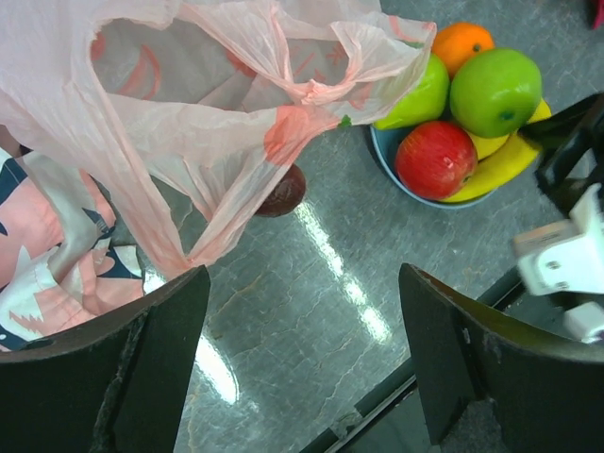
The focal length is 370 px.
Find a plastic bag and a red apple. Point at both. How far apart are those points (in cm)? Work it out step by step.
Plastic bag: at (246, 79), depth ≈ 36.6 cm
Red apple: at (437, 158), depth ≈ 35.4 cm
Gap across the image ≈ 20.1 cm
Depth gap = 36.6 - 35.4 = 1.2 cm
Straight-line distance = √(gap across the image² + depth gap²) = √(20.1² + 1.2²) = 20.1 cm
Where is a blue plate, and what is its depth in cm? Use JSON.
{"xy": [387, 141], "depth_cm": 40.2}
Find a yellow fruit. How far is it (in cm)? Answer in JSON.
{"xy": [516, 155], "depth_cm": 41.0}
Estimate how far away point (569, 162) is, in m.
0.251
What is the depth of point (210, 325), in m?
0.368
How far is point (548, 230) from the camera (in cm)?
24.9
